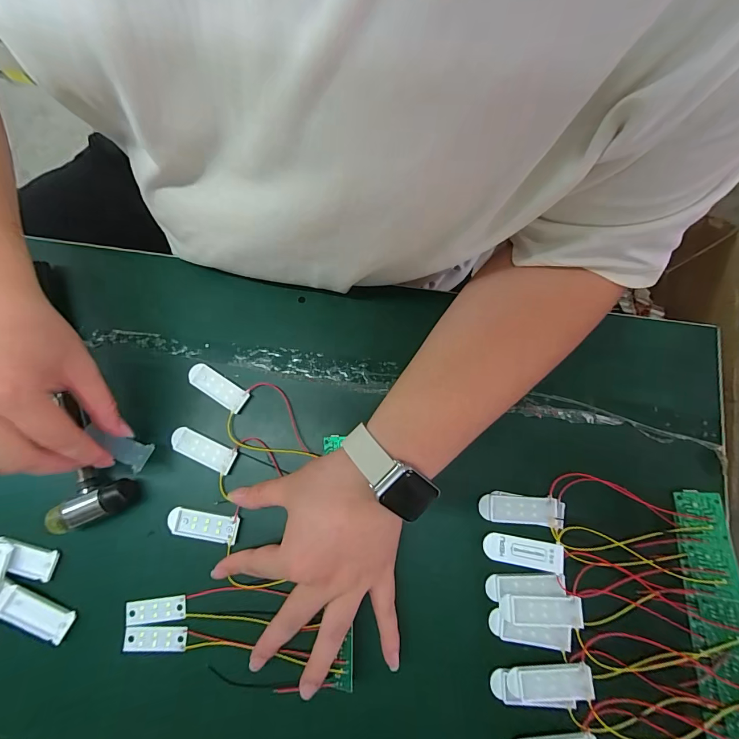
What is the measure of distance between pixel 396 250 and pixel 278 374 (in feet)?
0.493

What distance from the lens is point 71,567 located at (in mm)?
293

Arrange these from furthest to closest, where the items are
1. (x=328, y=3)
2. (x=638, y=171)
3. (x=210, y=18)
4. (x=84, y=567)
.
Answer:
(x=84, y=567) > (x=638, y=171) > (x=210, y=18) > (x=328, y=3)

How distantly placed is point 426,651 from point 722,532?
229 mm

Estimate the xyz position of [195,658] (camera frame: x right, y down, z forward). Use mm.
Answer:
(-131, 218, 279)

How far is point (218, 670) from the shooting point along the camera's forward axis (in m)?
0.278

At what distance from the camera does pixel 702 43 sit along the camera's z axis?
129mm

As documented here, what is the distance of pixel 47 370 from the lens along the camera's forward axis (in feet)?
0.766

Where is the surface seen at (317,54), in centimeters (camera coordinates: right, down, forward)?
(-2.1, -12.5, 14.6)

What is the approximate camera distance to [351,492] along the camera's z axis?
0.238 metres

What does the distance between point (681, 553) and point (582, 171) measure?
28.8cm

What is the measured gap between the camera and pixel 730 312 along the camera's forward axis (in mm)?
512

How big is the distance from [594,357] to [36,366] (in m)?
0.410

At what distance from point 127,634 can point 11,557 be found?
111 mm

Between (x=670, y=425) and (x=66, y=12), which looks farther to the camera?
(x=670, y=425)

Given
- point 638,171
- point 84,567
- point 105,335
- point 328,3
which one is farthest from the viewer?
point 105,335

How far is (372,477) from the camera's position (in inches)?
9.17

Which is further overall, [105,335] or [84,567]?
[105,335]

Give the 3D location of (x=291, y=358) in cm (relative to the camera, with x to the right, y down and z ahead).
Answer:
(-6.9, -0.9, 32.7)

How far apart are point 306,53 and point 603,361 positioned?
307 mm

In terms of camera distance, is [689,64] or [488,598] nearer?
[689,64]

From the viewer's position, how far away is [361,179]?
0.186 metres

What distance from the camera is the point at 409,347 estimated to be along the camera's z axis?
1.054 feet
